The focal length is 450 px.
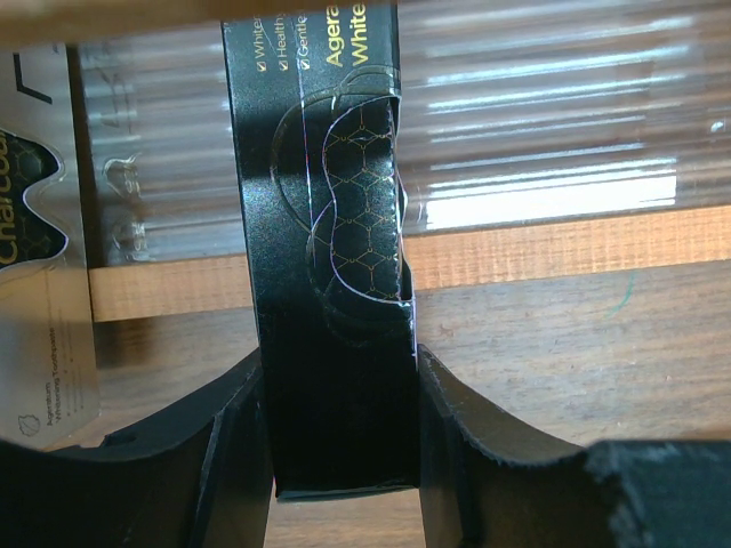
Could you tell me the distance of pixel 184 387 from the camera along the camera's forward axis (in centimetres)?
19.1

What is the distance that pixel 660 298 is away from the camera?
7.22 inches

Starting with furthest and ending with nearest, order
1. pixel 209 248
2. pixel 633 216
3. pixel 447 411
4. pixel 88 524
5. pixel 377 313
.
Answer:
pixel 209 248
pixel 633 216
pixel 377 313
pixel 447 411
pixel 88 524

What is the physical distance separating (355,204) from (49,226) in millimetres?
108

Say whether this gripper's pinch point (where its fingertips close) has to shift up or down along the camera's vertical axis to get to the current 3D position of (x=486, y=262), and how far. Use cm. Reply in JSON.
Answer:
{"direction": "up", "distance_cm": 3.0}

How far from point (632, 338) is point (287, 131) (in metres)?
0.16

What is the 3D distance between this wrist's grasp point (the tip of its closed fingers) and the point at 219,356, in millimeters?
71

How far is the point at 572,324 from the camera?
0.18 m

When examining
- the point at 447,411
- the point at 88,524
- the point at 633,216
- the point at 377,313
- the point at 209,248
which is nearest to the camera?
the point at 88,524

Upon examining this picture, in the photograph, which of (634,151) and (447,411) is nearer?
(447,411)

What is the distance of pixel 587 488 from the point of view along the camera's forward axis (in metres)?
0.04

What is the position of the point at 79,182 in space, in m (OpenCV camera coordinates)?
(-0.112, -0.037, 0.169)

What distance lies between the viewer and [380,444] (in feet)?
0.38

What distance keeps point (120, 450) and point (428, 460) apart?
66 mm

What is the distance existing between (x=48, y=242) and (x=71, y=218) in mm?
14

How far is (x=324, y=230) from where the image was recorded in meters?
0.11

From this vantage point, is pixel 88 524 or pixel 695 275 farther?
pixel 695 275

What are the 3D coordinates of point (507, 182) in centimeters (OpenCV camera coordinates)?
(5.2, -3.7, 17.3)

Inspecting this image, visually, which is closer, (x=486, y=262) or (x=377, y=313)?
(x=377, y=313)

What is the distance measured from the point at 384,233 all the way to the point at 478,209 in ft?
0.26

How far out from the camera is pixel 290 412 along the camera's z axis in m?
0.11

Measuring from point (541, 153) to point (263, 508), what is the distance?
0.15m

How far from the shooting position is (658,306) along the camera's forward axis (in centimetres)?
18.4

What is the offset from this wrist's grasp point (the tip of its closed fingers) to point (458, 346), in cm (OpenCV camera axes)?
(4.4, 0.5, 3.9)

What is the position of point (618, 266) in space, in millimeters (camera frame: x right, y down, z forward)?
(88, -4, 158)

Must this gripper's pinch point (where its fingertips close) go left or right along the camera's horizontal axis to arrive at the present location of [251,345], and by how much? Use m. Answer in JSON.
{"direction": "left", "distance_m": 0.043}

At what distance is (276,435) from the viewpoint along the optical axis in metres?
0.12
